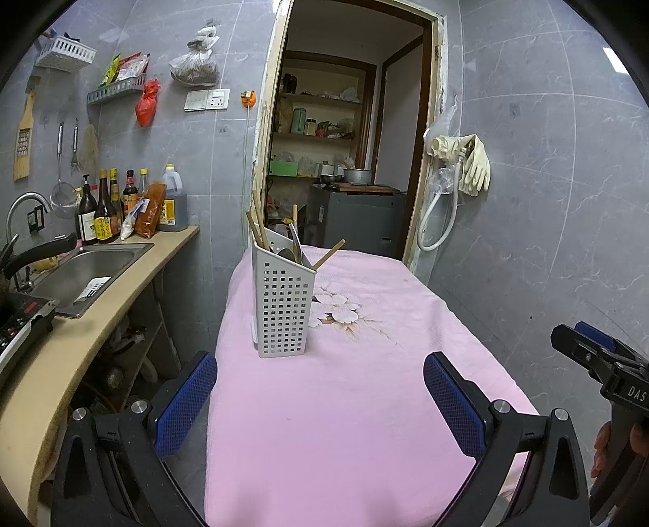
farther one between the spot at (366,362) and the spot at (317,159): The spot at (317,159).
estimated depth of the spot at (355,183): 1.4 meters.
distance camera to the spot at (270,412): 0.3 meters.
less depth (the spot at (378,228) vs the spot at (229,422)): The spot at (229,422).
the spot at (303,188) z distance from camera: 2.1 meters.
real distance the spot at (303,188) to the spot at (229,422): 2.2 meters.
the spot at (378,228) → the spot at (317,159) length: 1.1 meters.
